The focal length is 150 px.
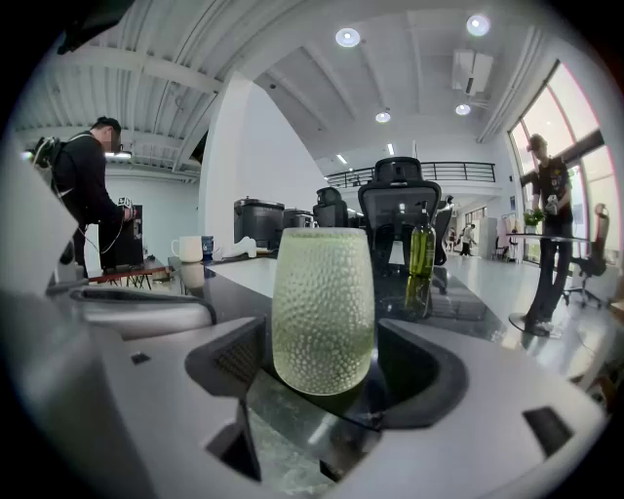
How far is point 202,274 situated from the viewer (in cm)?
36.8

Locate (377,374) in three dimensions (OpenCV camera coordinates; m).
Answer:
(0.053, 0.106, 0.095)

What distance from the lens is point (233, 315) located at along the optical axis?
0.604ft

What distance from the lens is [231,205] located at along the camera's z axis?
1.118m

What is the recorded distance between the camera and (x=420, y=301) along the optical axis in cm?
21.0

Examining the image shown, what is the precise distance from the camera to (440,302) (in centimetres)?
19.6

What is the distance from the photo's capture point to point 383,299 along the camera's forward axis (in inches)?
9.24

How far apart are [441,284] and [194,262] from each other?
0.862 meters

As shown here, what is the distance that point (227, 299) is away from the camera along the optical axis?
229 millimetres

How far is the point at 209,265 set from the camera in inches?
20.88

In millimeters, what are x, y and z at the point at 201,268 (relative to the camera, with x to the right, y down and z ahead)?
(-390, 70, 433)

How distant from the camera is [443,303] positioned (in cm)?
19.1

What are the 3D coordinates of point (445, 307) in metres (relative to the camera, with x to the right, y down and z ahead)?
(0.206, 0.094, 0.178)
